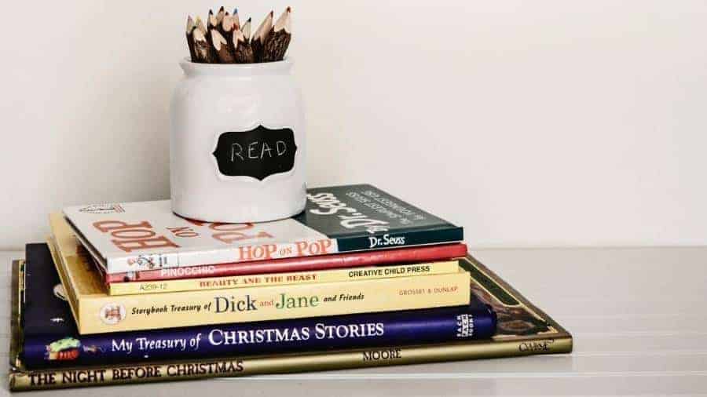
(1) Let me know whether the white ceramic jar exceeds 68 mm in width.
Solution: Yes
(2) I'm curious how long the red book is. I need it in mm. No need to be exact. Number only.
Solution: 232
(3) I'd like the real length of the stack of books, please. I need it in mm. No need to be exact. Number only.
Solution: 351
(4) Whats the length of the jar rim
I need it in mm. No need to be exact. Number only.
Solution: 75
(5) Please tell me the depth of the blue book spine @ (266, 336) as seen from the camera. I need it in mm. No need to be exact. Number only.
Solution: 984
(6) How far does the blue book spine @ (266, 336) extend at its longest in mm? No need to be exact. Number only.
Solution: 299
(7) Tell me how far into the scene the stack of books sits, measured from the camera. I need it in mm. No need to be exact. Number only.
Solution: 987
